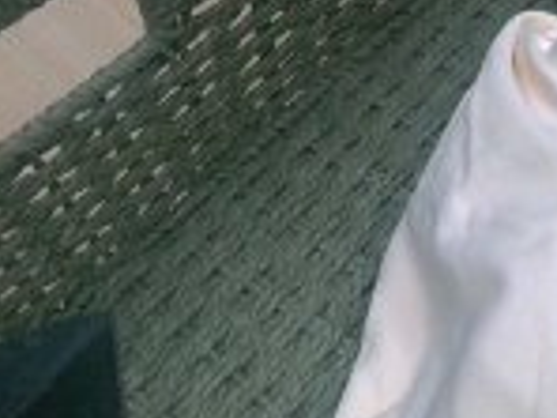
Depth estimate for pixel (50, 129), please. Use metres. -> 0.213 m from the camera.
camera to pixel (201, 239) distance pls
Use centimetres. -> 26.5 cm or so.
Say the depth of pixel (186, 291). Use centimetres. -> Approximately 25.7 cm.
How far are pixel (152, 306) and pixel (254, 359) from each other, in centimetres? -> Estimated: 3.6 cm.
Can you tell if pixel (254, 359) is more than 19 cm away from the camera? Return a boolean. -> True
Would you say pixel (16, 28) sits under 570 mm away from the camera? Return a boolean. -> True
